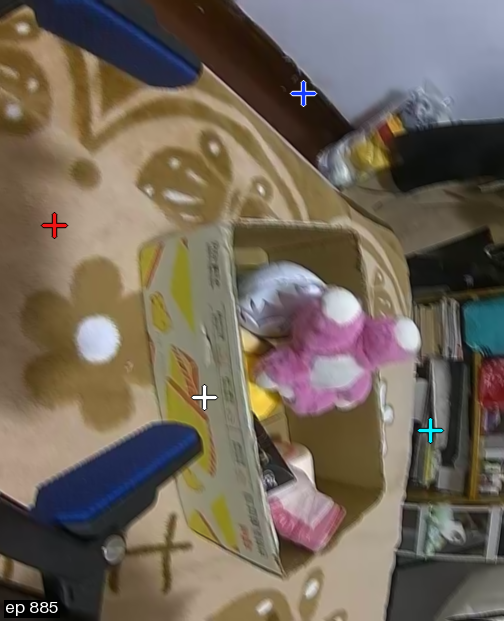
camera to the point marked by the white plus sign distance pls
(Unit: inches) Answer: 9.7 inches
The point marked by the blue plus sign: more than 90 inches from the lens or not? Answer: no
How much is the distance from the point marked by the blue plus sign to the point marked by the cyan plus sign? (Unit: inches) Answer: 46.9 inches
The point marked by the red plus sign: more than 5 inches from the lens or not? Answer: yes
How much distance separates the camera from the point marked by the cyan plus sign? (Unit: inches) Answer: 46.3 inches
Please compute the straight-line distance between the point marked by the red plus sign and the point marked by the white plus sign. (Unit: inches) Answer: 5.9 inches
